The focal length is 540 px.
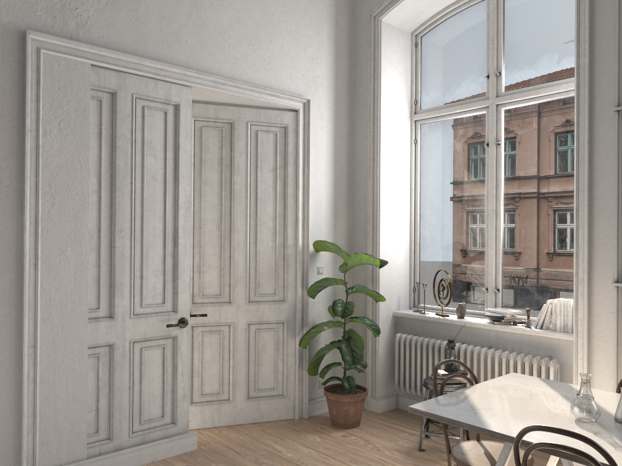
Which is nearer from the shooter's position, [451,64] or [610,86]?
[610,86]

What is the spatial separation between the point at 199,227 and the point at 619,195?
320 centimetres

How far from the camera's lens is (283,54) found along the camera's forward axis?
4790mm

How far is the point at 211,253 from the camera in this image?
4.68m

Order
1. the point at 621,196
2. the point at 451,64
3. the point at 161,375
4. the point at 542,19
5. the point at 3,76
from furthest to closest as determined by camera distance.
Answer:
the point at 451,64 → the point at 542,19 → the point at 161,375 → the point at 621,196 → the point at 3,76

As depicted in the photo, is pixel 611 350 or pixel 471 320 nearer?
pixel 611 350

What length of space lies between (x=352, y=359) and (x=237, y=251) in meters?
1.36

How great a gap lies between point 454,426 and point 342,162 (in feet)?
8.68

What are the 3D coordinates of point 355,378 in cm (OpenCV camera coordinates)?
(44, 140, 532)

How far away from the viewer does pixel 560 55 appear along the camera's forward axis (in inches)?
172

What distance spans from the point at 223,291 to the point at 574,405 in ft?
9.71

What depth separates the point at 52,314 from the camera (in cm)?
349

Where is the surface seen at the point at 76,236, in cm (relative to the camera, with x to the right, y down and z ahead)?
(-157, 0, 359)

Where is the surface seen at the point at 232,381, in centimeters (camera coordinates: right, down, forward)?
(-69, 126, 471)

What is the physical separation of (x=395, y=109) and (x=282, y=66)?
1.20m

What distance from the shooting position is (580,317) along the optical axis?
12.3 feet

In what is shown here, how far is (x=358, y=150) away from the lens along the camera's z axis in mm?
5324

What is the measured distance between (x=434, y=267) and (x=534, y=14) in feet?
7.84

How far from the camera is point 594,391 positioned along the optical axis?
3066 mm

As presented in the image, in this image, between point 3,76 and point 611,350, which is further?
point 611,350

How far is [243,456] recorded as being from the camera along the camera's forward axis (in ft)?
13.3

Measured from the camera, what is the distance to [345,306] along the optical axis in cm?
466

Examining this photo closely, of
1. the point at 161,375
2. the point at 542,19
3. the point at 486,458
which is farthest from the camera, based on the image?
the point at 542,19
